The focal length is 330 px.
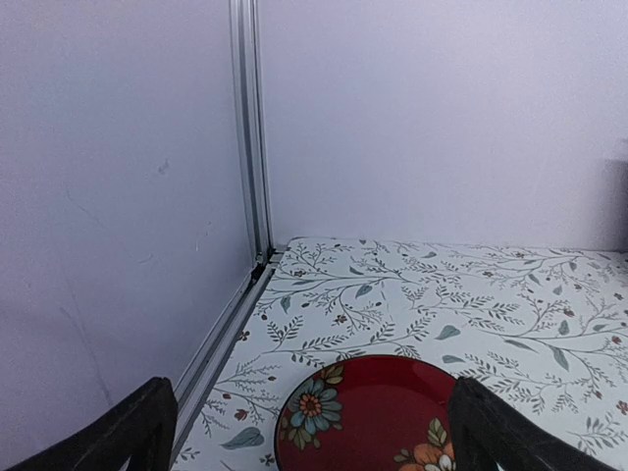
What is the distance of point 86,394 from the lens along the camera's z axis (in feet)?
0.629

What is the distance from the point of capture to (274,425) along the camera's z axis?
23.7cm

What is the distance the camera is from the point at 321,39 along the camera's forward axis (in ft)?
1.335

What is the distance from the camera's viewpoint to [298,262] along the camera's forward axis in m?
0.474

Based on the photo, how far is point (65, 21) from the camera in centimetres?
15.1

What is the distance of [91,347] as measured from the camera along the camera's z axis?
8.10 inches

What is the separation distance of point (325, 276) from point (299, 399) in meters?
0.209

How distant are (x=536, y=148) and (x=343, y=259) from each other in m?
0.335

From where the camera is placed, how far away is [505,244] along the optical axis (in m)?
0.482

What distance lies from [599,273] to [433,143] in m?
0.339

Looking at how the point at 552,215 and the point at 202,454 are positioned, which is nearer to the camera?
the point at 202,454

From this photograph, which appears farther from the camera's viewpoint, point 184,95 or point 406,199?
point 406,199

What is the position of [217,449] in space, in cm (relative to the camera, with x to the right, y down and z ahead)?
(-7.3, 16.9, 21.4)

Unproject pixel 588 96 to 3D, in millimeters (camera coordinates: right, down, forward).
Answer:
(412, -201, 352)

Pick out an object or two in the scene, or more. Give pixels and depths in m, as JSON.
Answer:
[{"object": "red plate", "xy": [384, 412], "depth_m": 0.237}]

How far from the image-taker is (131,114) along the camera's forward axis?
0.790 feet

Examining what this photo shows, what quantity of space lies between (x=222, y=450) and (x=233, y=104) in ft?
1.335

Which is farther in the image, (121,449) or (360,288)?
(360,288)
